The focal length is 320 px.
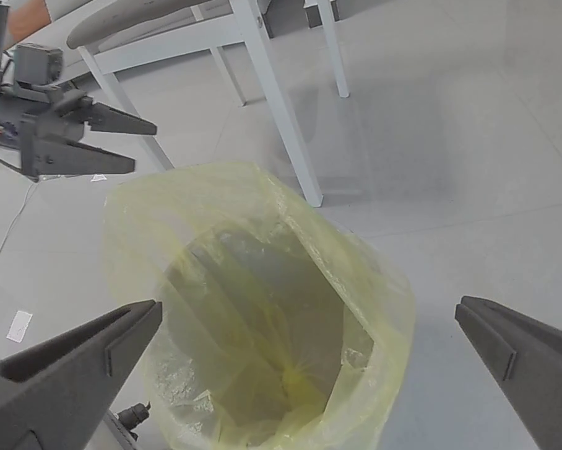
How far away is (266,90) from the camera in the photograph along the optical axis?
436 millimetres

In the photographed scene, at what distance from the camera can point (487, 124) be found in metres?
0.60

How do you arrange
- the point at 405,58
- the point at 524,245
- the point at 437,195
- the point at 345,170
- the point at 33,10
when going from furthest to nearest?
1. the point at 33,10
2. the point at 405,58
3. the point at 345,170
4. the point at 437,195
5. the point at 524,245

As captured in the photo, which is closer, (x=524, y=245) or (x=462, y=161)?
(x=524, y=245)

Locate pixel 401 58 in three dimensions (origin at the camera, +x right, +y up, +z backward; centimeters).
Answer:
(37.2, 49.8, -85.1)

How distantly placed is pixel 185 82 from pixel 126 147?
1.358 ft

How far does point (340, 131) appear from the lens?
2.439ft

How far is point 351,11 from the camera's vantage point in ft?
3.92

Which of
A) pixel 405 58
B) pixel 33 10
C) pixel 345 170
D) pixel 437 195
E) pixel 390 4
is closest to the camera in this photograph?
pixel 437 195

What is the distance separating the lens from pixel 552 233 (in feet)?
1.41

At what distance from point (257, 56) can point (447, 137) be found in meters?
0.46

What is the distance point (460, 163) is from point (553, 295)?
0.994ft

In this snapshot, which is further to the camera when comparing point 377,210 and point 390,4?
point 390,4

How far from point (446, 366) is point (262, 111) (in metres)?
0.79

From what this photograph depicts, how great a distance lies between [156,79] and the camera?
1.39 metres

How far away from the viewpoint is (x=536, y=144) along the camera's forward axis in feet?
1.72

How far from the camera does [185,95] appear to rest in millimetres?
1155

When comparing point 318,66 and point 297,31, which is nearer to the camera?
point 318,66

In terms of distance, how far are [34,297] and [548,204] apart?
1164 millimetres

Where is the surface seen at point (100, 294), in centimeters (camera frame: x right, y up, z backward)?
(-40.1, -16.8, -68.5)

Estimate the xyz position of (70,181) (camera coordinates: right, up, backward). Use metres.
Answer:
(-0.746, 0.118, -1.023)

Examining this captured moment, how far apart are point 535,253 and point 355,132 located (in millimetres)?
462

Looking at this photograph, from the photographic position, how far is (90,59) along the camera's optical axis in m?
0.48
